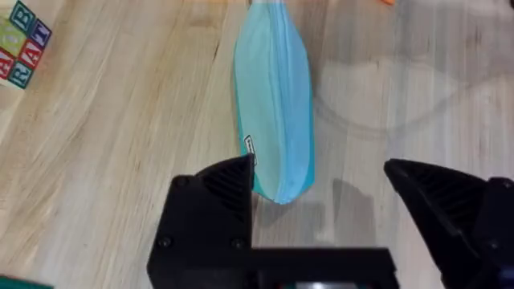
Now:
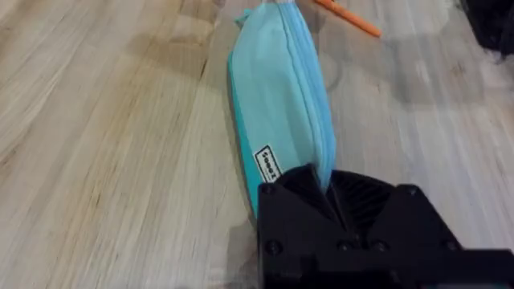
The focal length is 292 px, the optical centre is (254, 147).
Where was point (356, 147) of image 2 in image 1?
[342, 126]
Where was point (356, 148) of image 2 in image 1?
[343, 126]
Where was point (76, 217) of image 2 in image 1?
[125, 178]
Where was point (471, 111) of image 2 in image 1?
[471, 88]
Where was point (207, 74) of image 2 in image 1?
[219, 57]
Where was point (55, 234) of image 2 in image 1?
[113, 188]
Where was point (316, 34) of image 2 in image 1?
[325, 4]
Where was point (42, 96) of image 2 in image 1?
[95, 83]
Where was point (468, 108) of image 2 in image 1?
[469, 85]
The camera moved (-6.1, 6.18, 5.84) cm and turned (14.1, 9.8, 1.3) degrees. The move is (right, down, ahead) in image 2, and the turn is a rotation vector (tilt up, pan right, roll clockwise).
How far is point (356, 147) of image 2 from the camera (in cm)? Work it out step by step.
Match in image 1: (342, 126)
Lens distortion: small
Without the rotation = (342, 126) rotated by (-14.1, -9.8, -1.3) degrees = (291, 197)
Disparity in x = 291 - 356 = -65 px
Pixels from centre = 291 - 254 = 37 px
Depth = (focal length × move right - pixels from centre × move ahead) / disparity = (292 × (-6.1) - 37 × 5.84) / (-65) = (-1781.2 - 216.08) / (-65) = -1997.28 / (-65) = 30.7 cm
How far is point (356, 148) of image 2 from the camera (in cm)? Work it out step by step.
Match in image 1: (343, 126)
Lens distortion: small
Without the rotation = (343, 126) rotated by (-14.1, -9.8, -1.3) degrees = (291, 197)
Disparity in x = 291 - 356 = -65 px
Pixels from centre = 291 - 254 = 37 px
Depth = (focal length × move right - pixels from centre × move ahead) / disparity = (292 × (-6.1) - 37 × 5.84) / (-65) = (-1781.2 - 216.08) / (-65) = -1997.28 / (-65) = 30.7 cm
